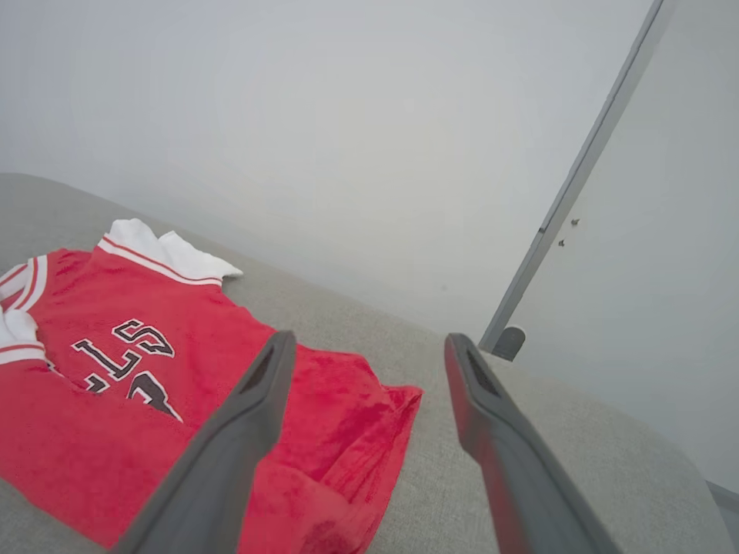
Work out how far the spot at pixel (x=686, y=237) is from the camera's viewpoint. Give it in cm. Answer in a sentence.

In this image, the depth of the spot at pixel (x=686, y=237) is roughly 58.5 cm.

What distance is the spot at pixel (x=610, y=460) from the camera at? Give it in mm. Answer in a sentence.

The z-distance from the camera to the spot at pixel (x=610, y=460) is 364 mm.

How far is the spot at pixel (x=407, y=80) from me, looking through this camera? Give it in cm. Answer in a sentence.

The camera is separated from the spot at pixel (x=407, y=80) by 53.8 cm.

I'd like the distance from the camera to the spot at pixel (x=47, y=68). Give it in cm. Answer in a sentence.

The spot at pixel (x=47, y=68) has a depth from the camera of 70.3 cm.

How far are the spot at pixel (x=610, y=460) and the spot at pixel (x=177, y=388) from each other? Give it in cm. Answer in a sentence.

The direct distance between the spot at pixel (x=610, y=460) and the spot at pixel (x=177, y=388) works out to 40.5 cm.

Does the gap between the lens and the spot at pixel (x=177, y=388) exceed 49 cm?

no

